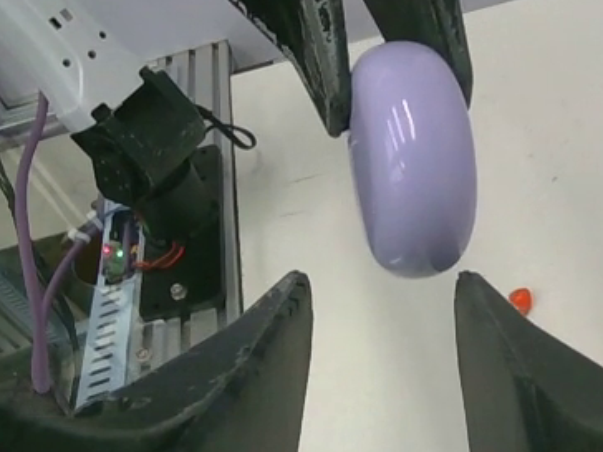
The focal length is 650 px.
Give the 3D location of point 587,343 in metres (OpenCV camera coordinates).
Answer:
(0.191, 0.079, 0.412)

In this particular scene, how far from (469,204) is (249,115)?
0.591 m

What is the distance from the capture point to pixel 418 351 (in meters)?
0.446

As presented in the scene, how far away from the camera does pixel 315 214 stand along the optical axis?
563mm

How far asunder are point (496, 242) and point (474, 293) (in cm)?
38.5

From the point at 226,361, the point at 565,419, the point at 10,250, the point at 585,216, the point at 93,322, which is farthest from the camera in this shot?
the point at 10,250

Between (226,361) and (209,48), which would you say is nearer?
(226,361)

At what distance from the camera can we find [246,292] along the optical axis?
527 millimetres

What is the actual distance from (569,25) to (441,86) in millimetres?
621

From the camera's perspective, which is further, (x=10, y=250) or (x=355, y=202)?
(x=10, y=250)

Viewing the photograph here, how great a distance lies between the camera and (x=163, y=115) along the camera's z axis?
502 mm

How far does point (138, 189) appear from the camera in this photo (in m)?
0.513

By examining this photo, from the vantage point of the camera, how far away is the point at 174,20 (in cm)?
78.7

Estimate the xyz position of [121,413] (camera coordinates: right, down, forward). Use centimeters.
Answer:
(-1.9, 2.0, 7.4)

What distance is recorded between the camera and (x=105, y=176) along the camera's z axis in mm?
512

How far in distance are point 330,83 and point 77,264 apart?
0.531m

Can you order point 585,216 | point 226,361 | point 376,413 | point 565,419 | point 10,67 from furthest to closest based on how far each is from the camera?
point 10,67, point 585,216, point 376,413, point 226,361, point 565,419

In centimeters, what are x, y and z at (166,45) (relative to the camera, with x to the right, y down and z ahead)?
(-16.3, -22.1, 81.0)

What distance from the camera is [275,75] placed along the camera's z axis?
730 millimetres

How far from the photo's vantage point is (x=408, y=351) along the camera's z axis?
448 mm

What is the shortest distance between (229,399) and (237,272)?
466 mm

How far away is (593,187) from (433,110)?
438 millimetres

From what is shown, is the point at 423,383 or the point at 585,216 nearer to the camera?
the point at 423,383
